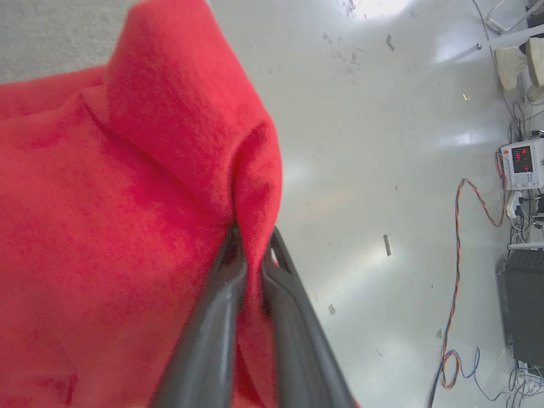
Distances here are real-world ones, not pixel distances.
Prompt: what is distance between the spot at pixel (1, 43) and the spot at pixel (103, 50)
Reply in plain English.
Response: About 4.5 cm.

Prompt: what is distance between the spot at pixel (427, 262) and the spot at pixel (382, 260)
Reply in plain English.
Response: About 10.3 cm.

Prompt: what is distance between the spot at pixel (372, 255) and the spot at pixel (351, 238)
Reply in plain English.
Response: About 4.5 cm.

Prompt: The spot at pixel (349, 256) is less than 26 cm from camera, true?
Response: No

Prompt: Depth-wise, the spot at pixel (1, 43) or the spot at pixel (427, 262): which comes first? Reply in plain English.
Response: The spot at pixel (1, 43), it seems.

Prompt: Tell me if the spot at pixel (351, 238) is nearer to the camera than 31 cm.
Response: No

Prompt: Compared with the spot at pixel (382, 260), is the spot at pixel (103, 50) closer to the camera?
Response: Yes

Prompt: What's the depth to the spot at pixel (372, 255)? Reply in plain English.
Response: Depth: 43.5 cm.

